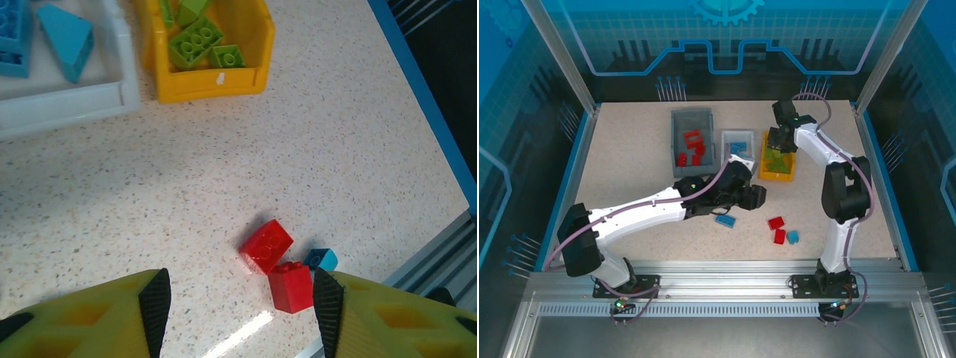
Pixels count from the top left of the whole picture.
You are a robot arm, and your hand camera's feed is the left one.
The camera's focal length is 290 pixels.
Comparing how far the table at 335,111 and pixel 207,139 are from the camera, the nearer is pixel 207,139.
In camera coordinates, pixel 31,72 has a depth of 10.2 inches.
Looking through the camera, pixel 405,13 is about 20.6 inches away.
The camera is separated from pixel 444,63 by 19.6 inches.
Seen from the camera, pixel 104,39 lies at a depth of 9.9 inches.
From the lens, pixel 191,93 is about 11.2 inches away.
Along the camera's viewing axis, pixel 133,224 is 10.4 inches out.
